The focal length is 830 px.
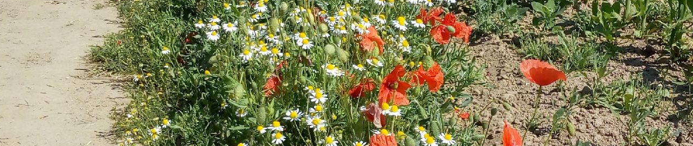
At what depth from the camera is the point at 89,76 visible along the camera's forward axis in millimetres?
3922

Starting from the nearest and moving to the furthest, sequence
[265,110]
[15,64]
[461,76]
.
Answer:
[265,110] < [461,76] < [15,64]

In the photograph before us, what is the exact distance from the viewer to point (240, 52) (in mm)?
3186

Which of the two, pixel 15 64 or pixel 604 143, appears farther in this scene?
pixel 15 64

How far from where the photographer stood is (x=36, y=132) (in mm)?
3445

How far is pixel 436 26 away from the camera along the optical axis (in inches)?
126

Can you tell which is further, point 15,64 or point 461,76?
point 15,64

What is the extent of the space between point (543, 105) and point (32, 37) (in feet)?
8.81

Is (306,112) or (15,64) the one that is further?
(15,64)

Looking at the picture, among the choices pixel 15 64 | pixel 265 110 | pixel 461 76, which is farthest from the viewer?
pixel 15 64

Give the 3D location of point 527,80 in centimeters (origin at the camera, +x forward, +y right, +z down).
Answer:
(335, 74, 3)

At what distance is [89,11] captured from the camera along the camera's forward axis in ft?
15.6

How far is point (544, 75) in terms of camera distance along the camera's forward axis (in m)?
2.44

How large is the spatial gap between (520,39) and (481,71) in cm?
39

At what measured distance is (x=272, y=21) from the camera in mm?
2870

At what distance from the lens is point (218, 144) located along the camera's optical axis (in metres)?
3.09

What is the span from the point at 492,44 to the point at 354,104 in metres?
1.04

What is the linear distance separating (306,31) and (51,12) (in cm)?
232

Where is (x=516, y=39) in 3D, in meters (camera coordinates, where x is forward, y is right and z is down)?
(3.70, 0.77, -0.15)

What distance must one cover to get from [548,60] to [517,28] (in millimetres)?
309

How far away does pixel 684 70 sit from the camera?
3.20 metres

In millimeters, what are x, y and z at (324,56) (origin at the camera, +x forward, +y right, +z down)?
(2890, -75, -58)
